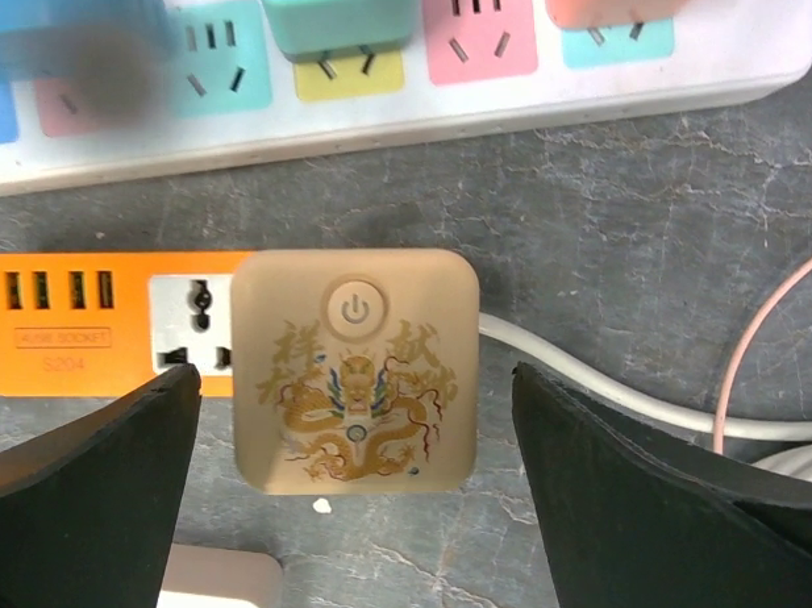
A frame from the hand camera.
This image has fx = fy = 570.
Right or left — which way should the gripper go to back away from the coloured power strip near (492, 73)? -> Left.
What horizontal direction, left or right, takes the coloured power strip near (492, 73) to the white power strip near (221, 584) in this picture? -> Left.
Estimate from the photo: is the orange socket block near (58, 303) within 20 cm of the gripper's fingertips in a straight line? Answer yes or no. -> Yes.
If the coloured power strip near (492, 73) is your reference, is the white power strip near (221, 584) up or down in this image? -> Down.
